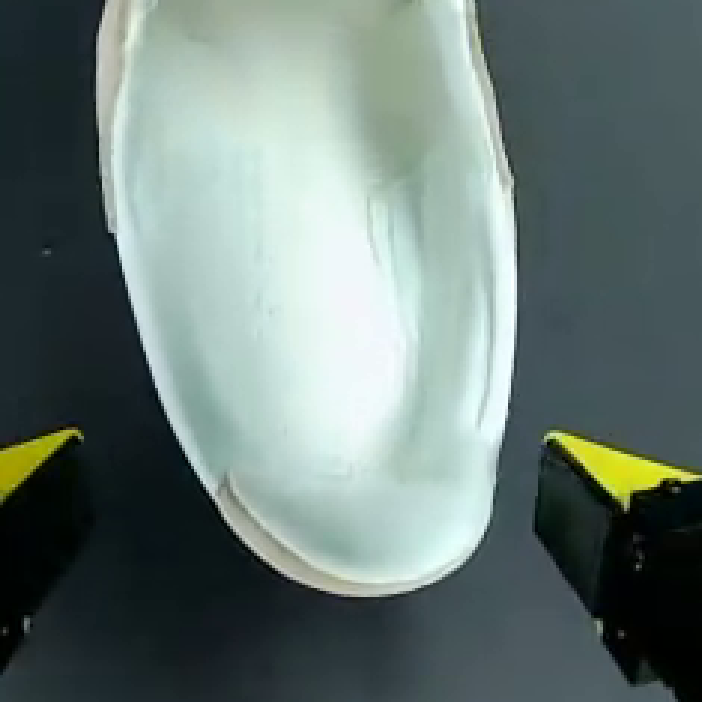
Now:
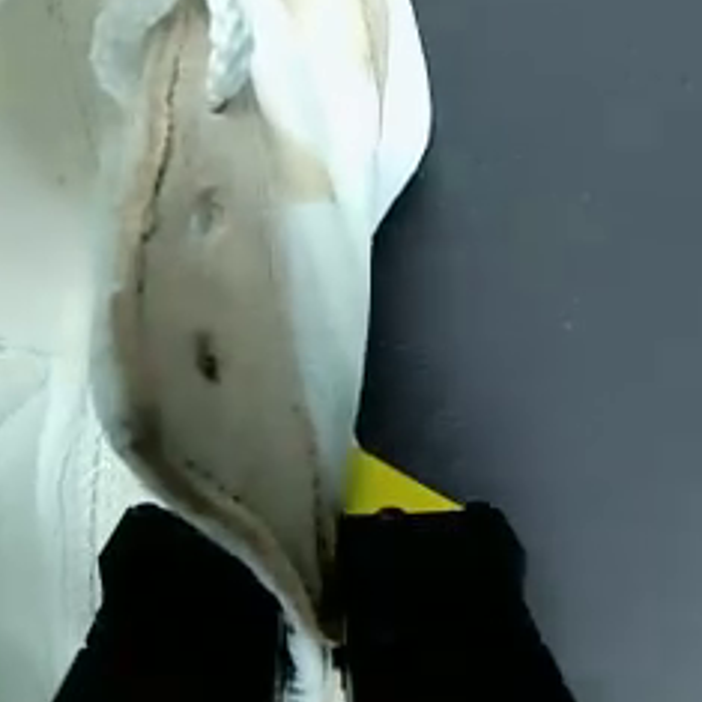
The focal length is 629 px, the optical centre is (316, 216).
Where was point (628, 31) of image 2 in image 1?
[694, 93]
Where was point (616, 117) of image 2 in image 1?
[667, 149]
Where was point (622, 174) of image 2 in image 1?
[658, 192]
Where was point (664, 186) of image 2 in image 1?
[685, 216]
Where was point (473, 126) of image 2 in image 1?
[566, 107]
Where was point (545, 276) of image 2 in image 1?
[581, 242]
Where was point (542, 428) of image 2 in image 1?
[539, 367]
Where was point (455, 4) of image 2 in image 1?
[582, 16]
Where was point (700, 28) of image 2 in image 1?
out of view
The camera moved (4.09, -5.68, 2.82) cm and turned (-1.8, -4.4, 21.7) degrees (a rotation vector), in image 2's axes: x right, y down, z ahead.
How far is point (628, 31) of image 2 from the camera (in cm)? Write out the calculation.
Match in image 1: (694, 93)
Lens distortion: too large to triangulate
Depth by eye: about 19.1 cm
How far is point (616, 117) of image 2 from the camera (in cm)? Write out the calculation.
Match in image 1: (667, 149)
Lens distortion: too large to triangulate
Depth by eye: about 19.0 cm
